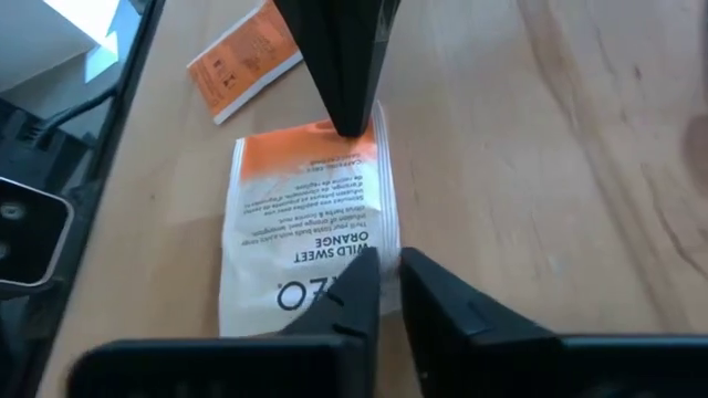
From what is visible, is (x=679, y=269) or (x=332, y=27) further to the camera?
(x=332, y=27)

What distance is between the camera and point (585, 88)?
0.112 metres

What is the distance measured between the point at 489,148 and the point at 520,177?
14mm

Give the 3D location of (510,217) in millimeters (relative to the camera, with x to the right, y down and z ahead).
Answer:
(44, 5, 104)

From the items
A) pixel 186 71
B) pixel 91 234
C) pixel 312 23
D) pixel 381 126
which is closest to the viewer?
pixel 312 23

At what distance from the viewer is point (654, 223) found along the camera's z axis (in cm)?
9.0

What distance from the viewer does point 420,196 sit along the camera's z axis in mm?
118

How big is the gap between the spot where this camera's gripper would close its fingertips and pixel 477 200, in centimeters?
3.2

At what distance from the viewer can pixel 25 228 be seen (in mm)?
157

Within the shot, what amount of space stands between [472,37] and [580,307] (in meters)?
0.104

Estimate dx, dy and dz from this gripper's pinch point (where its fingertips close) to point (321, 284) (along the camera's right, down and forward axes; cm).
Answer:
(-2.2, 0.8, 0.3)

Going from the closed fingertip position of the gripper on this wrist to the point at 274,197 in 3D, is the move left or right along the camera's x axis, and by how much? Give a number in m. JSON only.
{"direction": "left", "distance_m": 0.042}

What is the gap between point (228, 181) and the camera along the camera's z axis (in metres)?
0.157

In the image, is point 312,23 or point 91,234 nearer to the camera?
point 312,23

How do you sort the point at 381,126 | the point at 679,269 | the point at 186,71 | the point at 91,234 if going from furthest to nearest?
the point at 186,71 → the point at 91,234 → the point at 381,126 → the point at 679,269

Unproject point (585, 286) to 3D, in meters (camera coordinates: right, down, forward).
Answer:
(0.057, 0.022, 0.090)

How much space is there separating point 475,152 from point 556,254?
41mm

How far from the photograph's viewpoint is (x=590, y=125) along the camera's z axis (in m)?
0.106

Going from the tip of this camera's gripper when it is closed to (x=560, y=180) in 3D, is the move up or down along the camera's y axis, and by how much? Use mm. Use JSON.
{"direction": "up", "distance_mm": 24}

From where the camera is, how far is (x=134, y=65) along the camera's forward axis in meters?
0.241

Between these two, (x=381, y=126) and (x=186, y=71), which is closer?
(x=381, y=126)

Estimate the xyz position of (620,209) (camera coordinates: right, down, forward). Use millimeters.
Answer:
(69, 2, 94)

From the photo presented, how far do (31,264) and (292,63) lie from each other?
0.148 m

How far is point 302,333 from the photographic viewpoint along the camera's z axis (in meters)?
0.058

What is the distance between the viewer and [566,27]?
12.3 centimetres

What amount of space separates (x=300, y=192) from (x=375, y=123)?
0.128ft

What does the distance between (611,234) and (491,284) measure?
0.108 feet
